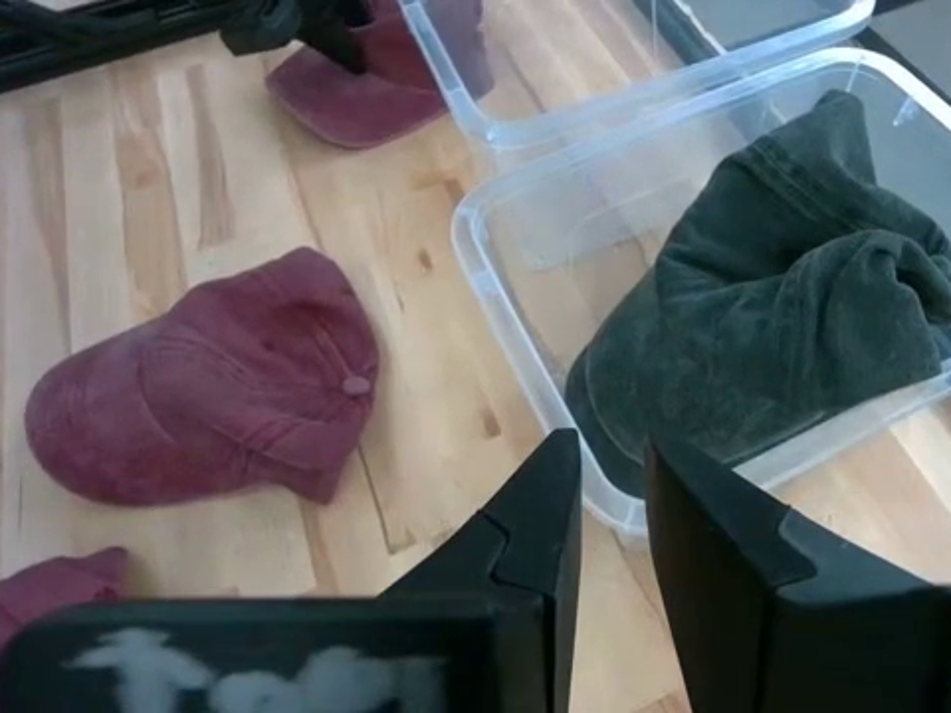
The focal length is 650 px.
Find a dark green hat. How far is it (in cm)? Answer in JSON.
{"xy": [773, 339], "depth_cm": 26.5}
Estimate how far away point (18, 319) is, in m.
0.48
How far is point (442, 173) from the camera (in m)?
0.53
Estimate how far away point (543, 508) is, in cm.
7.6
